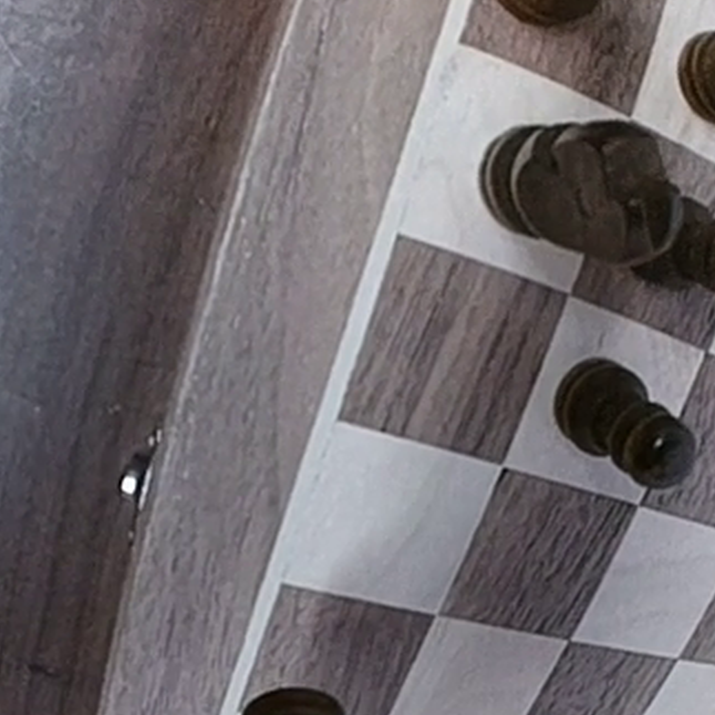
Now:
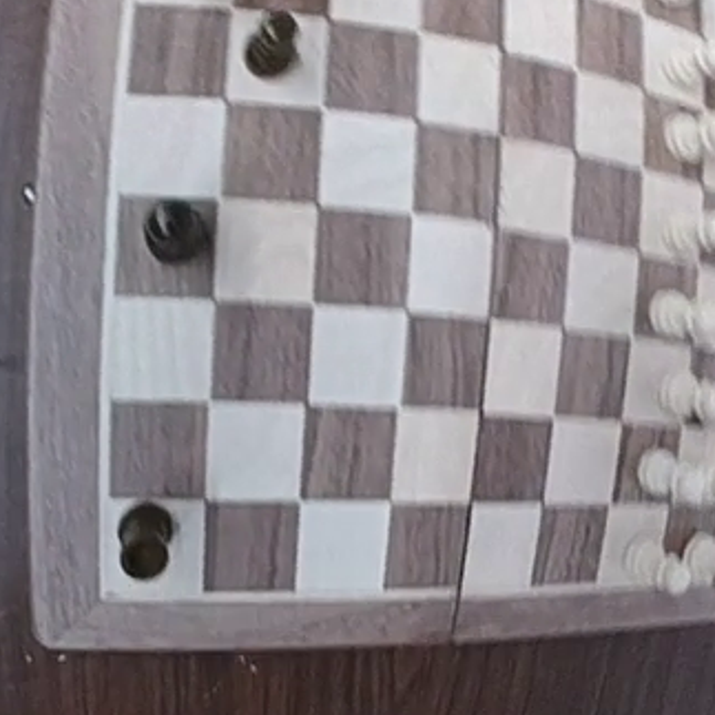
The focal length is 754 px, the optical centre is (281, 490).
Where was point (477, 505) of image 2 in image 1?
out of view
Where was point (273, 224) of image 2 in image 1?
[501, 659]
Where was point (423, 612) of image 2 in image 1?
out of view
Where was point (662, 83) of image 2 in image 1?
out of view
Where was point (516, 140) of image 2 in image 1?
out of view
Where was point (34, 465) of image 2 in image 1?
out of view
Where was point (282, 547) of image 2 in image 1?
out of view
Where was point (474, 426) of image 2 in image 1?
out of view
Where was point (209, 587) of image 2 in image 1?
out of view
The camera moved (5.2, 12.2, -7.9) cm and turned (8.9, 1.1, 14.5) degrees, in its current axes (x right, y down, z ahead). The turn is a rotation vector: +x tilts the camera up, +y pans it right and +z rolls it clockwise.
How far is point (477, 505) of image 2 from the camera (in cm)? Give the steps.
Match in image 1: out of view, so can't triangulate
Depth ≈ 24.7 cm
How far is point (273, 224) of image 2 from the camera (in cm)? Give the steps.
Match in image 1: (501, 659)
Lens distortion: too large to triangulate
Depth ≈ 21.4 cm
